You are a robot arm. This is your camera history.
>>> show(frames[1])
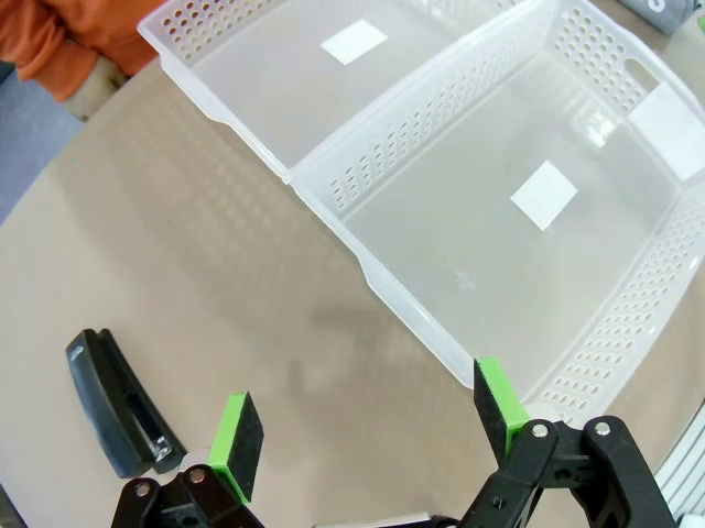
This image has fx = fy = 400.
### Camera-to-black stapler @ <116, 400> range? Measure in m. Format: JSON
{"value_m": 0.229}

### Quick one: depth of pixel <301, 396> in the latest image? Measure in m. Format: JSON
{"value_m": 0.262}

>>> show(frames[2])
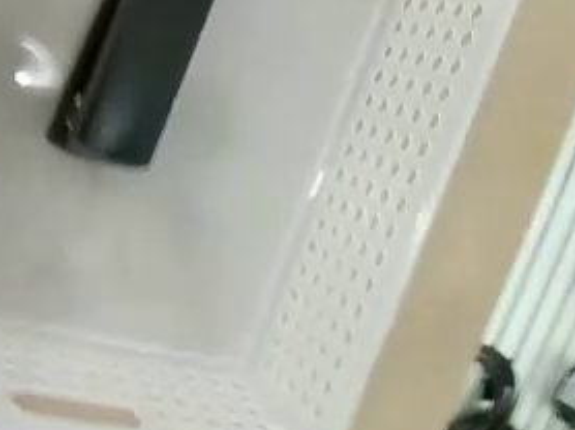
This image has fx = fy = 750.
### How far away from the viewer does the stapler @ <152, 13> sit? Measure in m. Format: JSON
{"value_m": 0.270}

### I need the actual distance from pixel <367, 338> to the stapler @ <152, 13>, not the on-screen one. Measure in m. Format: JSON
{"value_m": 0.154}

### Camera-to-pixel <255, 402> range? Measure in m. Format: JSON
{"value_m": 0.339}

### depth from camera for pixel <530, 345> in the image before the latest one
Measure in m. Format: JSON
{"value_m": 0.276}

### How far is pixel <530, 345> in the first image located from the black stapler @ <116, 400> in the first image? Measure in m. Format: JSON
{"value_m": 0.299}

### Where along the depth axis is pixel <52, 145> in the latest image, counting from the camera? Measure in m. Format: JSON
{"value_m": 0.297}

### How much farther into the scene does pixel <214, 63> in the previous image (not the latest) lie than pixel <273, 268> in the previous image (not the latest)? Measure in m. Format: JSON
{"value_m": 0.044}

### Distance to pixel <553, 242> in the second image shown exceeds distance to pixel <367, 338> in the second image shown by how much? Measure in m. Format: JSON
{"value_m": 0.367}

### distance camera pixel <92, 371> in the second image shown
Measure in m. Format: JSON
{"value_m": 0.312}

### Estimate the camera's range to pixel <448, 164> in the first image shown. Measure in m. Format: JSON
{"value_m": 0.309}

